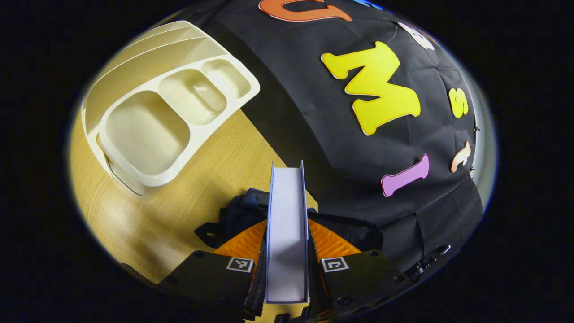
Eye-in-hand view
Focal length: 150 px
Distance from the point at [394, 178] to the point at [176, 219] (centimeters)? About 73.1cm, straight-line.
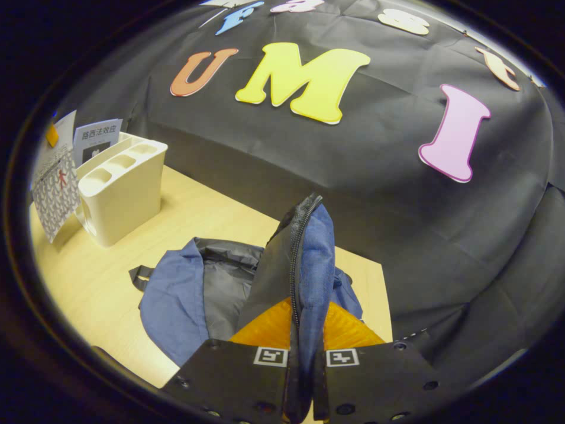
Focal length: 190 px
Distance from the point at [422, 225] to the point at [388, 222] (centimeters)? About 9.9cm, straight-line.
